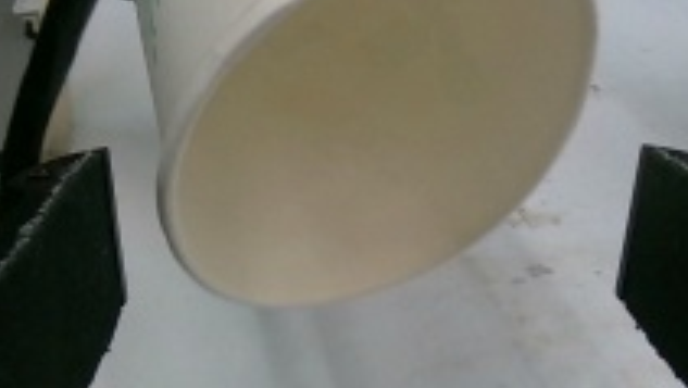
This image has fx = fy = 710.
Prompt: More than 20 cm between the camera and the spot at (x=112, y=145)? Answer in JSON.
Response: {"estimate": true}

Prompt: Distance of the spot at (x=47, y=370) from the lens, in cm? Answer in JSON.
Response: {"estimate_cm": 8.1}

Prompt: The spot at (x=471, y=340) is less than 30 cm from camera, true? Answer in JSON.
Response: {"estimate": true}

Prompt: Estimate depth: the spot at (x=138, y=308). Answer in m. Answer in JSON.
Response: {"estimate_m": 0.250}

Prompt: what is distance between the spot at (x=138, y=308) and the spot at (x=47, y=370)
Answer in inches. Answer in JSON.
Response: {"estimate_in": 6.9}

